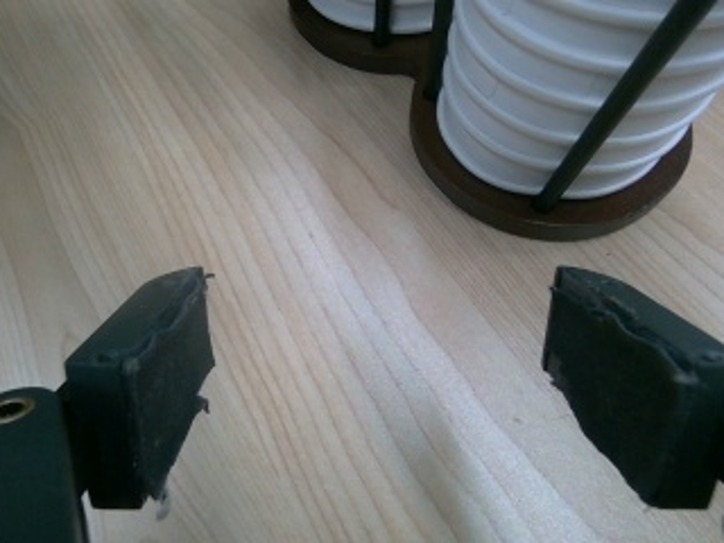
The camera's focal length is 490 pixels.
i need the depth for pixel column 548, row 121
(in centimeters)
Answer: 14.7 cm.
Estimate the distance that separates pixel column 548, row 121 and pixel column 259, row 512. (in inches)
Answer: 5.7 in.
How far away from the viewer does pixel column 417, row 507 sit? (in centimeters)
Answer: 14.7 cm.
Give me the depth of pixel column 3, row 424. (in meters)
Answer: 0.061 m.
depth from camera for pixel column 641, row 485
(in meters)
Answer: 0.075 m.
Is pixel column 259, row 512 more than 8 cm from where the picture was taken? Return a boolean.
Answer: True
